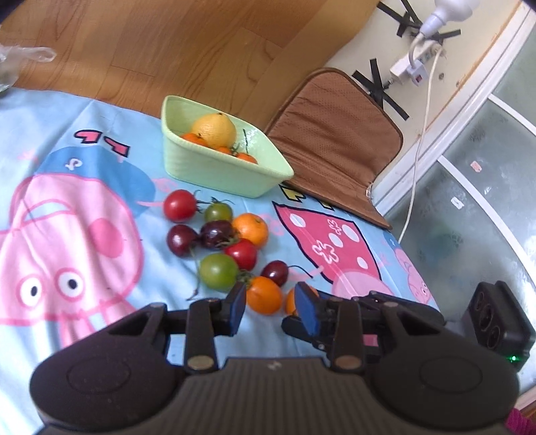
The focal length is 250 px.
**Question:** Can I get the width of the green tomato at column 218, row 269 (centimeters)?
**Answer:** 2.9 cm

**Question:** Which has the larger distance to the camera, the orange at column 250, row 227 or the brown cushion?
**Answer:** the brown cushion

